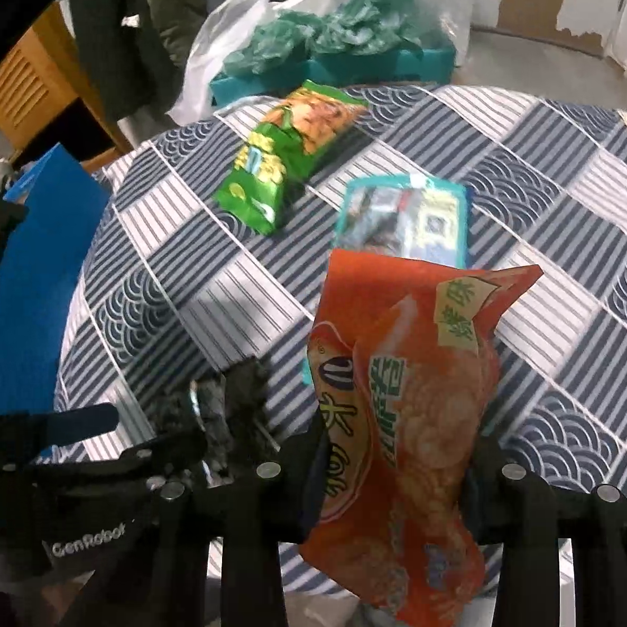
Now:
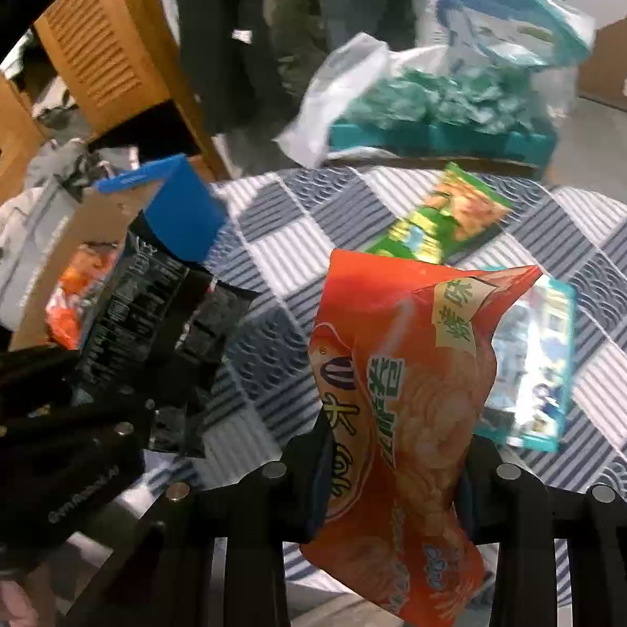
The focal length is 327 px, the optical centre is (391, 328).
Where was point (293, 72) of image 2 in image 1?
[176, 43]
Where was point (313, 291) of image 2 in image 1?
[171, 245]
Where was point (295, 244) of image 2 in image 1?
[161, 202]
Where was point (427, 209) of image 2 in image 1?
[266, 126]
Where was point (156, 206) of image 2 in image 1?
[33, 203]
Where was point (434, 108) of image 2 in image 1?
[310, 42]
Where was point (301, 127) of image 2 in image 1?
[186, 92]
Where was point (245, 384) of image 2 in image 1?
[115, 353]
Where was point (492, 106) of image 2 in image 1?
[370, 26]
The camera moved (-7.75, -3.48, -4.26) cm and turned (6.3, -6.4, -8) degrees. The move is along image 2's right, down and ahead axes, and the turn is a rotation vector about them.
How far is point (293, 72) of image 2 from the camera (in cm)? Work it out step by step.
Match in image 1: (176, 43)
Lens distortion: too large to triangulate
Depth ≈ 38.8 cm
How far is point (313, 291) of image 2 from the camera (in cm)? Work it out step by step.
Match in image 1: (171, 245)
Lens distortion: too large to triangulate
Depth ≈ 29.7 cm
